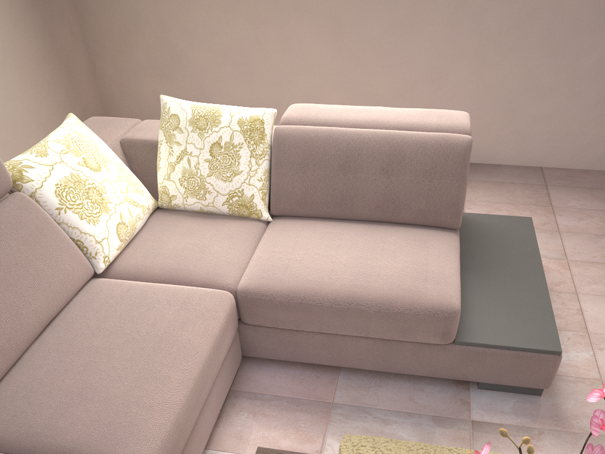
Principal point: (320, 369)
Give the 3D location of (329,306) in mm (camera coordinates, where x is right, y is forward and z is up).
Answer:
(30, 1850, 220)

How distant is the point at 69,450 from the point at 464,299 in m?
1.46

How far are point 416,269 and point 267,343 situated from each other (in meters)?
0.61

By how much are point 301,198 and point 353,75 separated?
1.65m

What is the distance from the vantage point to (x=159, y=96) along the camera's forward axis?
364 cm

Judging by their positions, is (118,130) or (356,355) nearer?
(356,355)

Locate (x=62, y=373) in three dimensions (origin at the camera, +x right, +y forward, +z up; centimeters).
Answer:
(-74, 154, -1)

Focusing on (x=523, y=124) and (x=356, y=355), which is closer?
(x=356, y=355)

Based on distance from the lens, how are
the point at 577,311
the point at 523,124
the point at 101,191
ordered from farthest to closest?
the point at 523,124 → the point at 577,311 → the point at 101,191

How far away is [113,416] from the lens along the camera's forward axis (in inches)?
56.1

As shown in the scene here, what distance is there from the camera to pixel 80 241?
1875mm

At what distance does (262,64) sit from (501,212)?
1.77m

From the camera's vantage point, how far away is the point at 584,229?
9.54 ft

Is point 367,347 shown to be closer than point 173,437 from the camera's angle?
No

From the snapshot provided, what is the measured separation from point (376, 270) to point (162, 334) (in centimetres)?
77

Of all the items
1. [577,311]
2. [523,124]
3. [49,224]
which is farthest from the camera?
[523,124]

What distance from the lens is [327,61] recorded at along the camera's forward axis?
3.31m

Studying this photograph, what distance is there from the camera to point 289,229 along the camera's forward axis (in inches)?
84.5

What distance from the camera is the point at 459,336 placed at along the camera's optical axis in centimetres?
190

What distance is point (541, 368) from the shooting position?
6.17ft

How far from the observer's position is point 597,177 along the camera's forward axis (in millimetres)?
3378

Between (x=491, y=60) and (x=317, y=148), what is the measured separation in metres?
1.73

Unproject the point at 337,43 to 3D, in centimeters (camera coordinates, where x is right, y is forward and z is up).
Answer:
(10, 324, 197)
